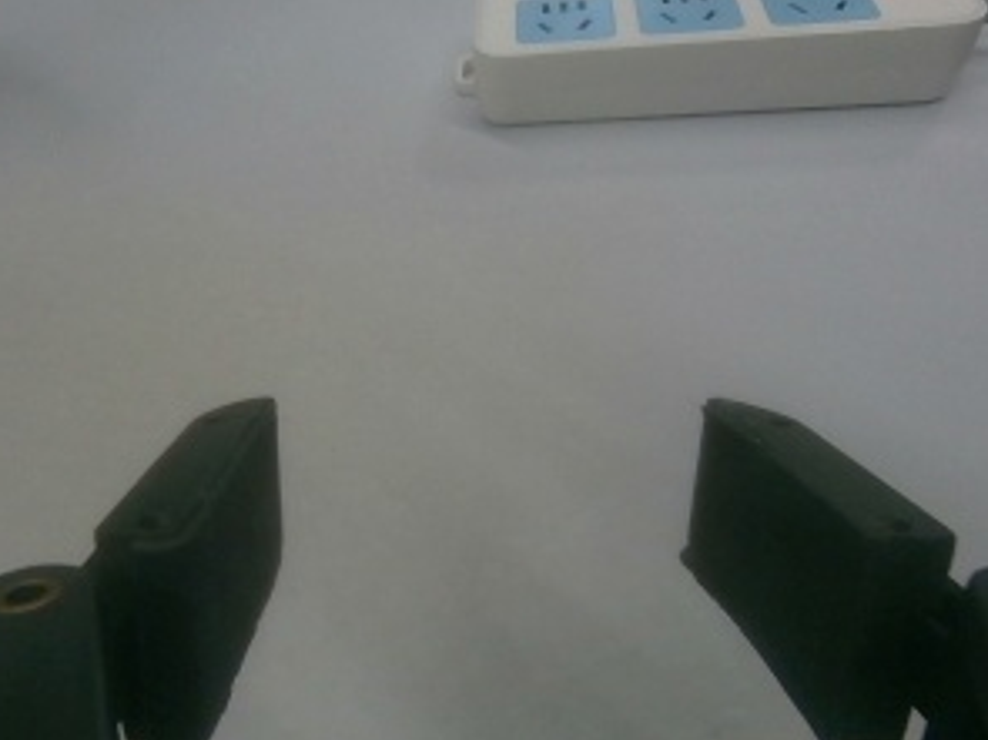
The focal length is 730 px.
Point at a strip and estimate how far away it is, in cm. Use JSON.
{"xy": [721, 48], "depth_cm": 24.1}
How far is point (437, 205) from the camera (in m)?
0.251
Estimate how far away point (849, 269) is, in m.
0.212
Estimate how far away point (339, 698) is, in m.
0.156
